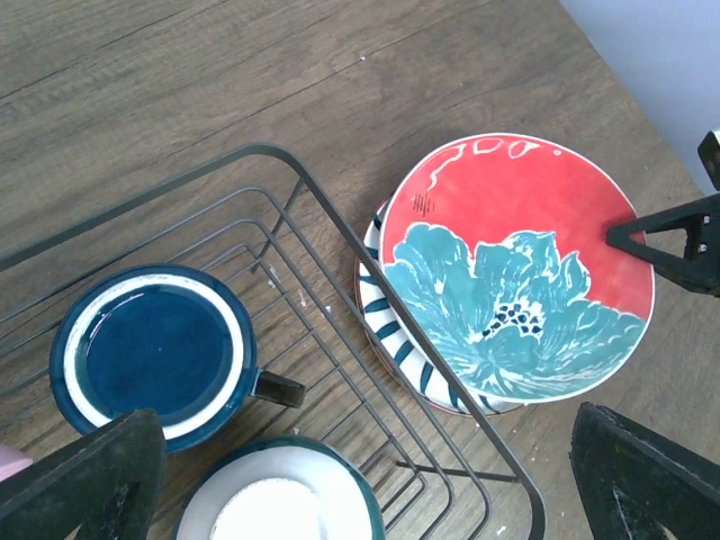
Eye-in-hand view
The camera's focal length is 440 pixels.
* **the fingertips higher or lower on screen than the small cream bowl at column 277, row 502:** higher
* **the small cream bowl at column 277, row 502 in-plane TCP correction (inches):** 1.6 to the left and 4.4 down
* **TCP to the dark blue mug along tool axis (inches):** 3.3
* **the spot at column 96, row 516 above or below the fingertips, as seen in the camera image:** below
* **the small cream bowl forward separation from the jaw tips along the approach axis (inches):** 2.7
